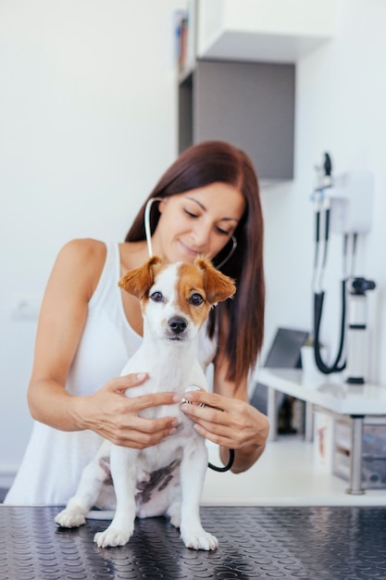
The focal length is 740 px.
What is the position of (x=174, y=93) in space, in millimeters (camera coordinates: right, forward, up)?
(-90, 3633, 961)

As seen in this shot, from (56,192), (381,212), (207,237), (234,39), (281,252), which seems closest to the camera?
(207,237)

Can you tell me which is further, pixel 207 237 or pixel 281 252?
pixel 281 252

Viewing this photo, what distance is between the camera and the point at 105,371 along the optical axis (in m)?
1.42

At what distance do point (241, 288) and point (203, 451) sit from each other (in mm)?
478

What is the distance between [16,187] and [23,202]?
8 cm

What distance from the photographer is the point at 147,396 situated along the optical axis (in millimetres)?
1031

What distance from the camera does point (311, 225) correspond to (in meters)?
2.70

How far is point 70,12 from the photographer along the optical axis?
3.52 meters

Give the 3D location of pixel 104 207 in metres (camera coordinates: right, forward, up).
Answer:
(-0.43, 3.59, 0.40)

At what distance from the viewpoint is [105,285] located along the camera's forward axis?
144cm

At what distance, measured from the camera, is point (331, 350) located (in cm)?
243

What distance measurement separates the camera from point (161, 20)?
11.8 feet

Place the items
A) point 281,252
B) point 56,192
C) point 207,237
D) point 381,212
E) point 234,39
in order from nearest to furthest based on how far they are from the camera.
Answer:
point 207,237 → point 381,212 → point 234,39 → point 281,252 → point 56,192

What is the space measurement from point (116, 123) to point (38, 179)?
0.46 m

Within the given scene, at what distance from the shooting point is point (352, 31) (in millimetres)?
2336

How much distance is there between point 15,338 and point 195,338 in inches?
102

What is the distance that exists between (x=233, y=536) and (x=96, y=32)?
9.62 ft

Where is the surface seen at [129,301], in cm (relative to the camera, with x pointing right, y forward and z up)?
(-13, 146, -2)

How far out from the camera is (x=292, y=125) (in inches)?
113

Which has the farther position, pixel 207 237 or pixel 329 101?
pixel 329 101

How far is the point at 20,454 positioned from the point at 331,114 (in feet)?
6.92

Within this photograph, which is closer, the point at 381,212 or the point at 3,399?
the point at 381,212
